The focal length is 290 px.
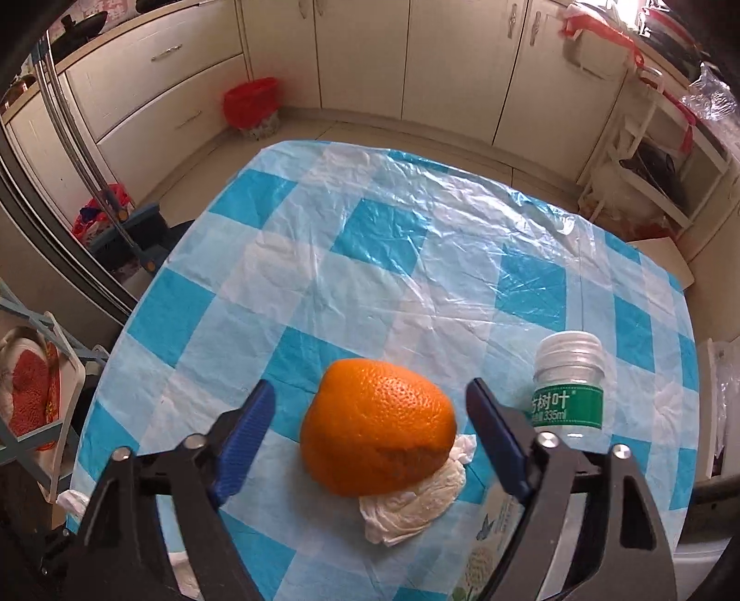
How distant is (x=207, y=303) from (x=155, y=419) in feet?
0.268

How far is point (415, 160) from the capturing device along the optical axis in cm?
22.4

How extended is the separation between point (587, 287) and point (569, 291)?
2.3 centimetres

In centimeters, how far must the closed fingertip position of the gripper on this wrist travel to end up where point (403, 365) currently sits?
2.6

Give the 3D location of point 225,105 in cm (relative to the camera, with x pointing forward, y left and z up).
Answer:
(85.5, 61.2, 86.7)

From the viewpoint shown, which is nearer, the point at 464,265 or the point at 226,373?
the point at 226,373

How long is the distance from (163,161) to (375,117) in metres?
0.872

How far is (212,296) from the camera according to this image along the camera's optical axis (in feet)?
0.535

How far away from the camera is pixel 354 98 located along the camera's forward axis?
92.4 centimetres

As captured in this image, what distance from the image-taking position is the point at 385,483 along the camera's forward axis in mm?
100

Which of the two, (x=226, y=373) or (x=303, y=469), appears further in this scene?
(x=226, y=373)

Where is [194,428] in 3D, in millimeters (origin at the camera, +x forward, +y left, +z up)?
(126, 98, -66)

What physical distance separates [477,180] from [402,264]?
0.388 ft

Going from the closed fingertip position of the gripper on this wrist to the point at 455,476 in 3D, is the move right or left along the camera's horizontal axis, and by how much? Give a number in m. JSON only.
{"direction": "right", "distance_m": 0.038}

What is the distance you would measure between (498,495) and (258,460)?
0.387 ft

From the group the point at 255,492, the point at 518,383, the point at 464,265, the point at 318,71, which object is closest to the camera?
the point at 255,492

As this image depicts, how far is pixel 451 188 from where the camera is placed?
0.210 meters

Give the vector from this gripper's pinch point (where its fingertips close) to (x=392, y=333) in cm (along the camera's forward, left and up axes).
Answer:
(2.6, -1.2, 2.4)

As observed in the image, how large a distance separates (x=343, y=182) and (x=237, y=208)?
8.7 cm

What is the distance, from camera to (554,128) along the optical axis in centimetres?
68.0

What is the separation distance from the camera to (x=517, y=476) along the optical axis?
62mm

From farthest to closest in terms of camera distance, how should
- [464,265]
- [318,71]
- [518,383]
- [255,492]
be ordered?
[318,71]
[464,265]
[518,383]
[255,492]

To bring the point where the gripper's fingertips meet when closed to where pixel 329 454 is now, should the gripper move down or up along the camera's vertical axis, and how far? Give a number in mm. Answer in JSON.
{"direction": "down", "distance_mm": 21}

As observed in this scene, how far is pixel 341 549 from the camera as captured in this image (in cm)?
10.2

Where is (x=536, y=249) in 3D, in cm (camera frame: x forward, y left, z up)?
(18.4, -12.6, 4.6)

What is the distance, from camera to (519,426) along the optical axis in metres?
0.077
